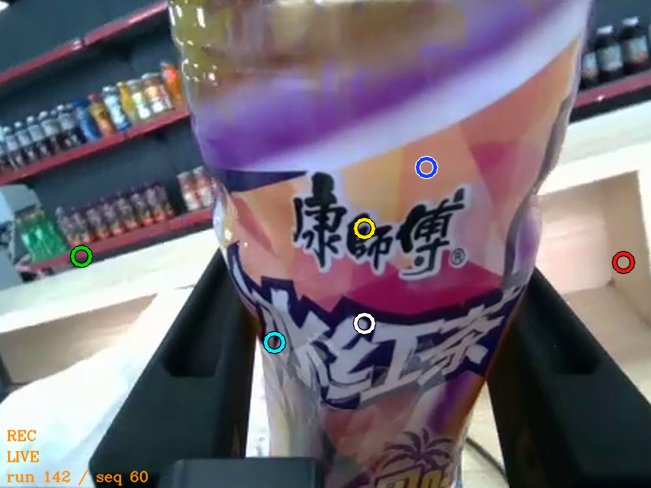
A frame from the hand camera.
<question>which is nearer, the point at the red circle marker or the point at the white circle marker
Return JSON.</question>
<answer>{"answer": "point at the white circle marker"}</answer>
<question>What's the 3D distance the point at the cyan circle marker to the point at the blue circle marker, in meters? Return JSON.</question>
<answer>{"answer_m": 0.043}</answer>
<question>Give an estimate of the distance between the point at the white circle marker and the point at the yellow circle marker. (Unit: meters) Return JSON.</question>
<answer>{"answer_m": 0.017}</answer>
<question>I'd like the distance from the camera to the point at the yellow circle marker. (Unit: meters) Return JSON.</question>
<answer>{"answer_m": 0.068}</answer>
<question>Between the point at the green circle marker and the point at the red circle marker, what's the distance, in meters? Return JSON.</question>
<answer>{"answer_m": 2.029}</answer>
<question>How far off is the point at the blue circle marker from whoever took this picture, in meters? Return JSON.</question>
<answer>{"answer_m": 0.063}</answer>
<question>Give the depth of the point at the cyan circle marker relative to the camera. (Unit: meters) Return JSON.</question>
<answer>{"answer_m": 0.087}</answer>
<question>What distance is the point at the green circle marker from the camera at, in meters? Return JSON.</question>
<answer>{"answer_m": 2.030}</answer>
